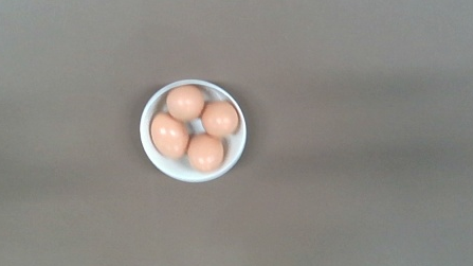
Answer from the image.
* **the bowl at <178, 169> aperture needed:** 12 centimetres
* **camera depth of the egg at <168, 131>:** 46 centimetres
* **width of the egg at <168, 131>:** 5 centimetres
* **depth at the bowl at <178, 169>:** 48 centimetres
